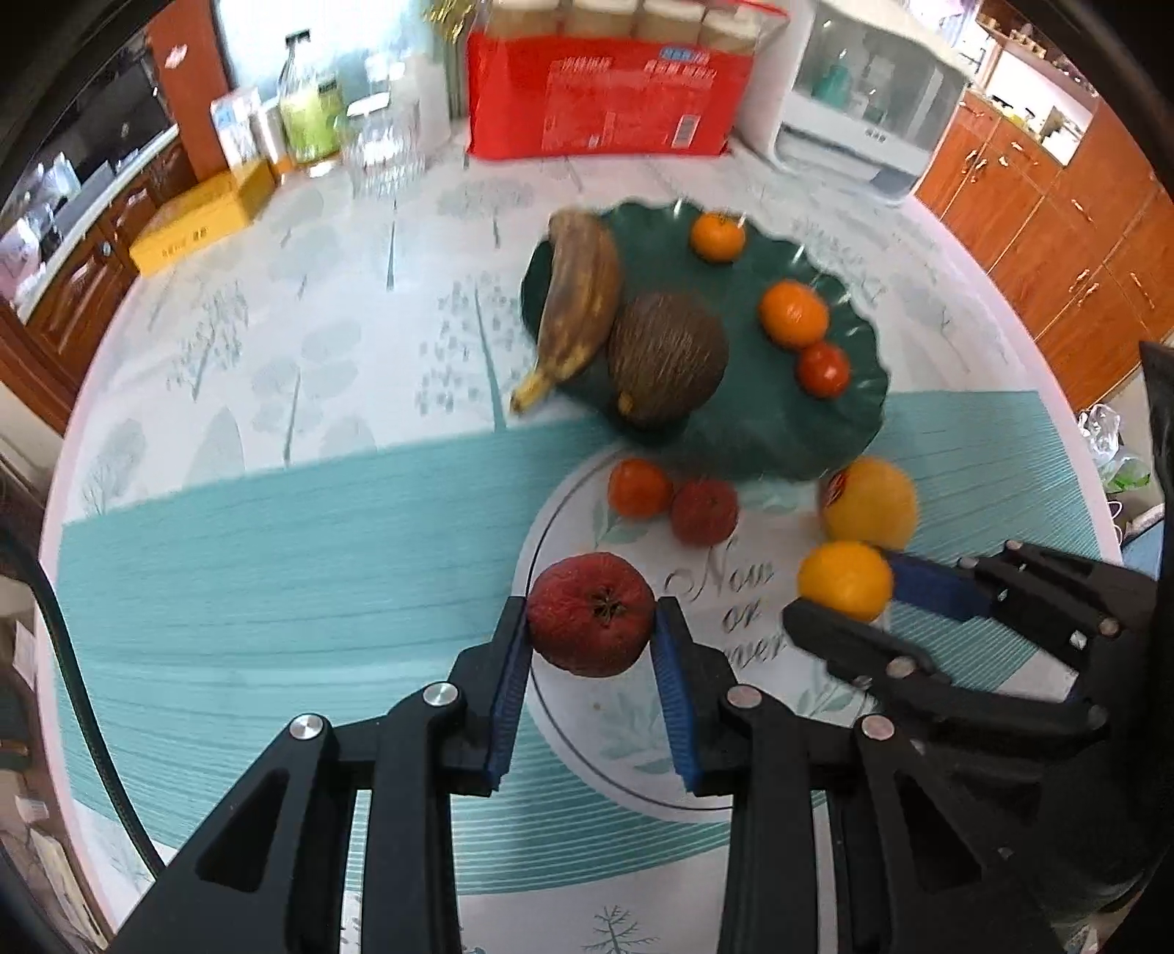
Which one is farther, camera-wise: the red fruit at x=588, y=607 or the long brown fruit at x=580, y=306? The long brown fruit is deeper.
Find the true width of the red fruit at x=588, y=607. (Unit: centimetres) Approximately 3.2 cm.
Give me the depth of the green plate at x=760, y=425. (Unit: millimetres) 240 mm or so.
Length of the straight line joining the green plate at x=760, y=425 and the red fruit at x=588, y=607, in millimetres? ~180 mm
